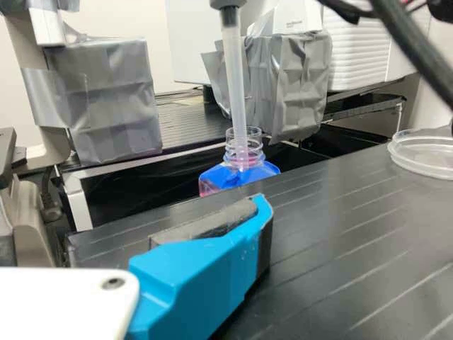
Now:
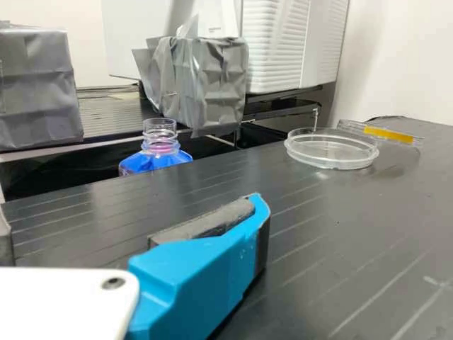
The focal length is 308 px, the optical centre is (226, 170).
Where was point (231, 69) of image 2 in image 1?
[313, 65]
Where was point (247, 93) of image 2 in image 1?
[328, 92]
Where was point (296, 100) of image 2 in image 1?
[373, 95]
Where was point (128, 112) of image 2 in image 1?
[198, 118]
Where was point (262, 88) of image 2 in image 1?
[346, 84]
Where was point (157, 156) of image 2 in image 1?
[241, 169]
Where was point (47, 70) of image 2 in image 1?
[128, 82]
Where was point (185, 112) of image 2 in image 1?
[260, 117]
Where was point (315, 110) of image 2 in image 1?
[399, 105]
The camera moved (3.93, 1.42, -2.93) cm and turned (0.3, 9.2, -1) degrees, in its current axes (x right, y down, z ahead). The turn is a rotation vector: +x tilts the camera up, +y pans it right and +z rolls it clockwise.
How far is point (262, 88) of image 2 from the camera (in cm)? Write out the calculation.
In image 1: (346, 84)
Lens distortion: small
Corrected for the turn = (346, 84) rotated by (-0.3, -9.2, 1) degrees = (293, 91)
Disparity in x = 293 - 262 = 31 px
Pixels from centre = 293 - 226 = 67 px
Depth = (focal length * move right - pixels from centre * move ahead) / disparity = (308 * 3.93 - 67 * (-2.93)) / 31 = (1210.44 - (-196.31)) / 31 = 1406.75 / 31 = 45.4 cm
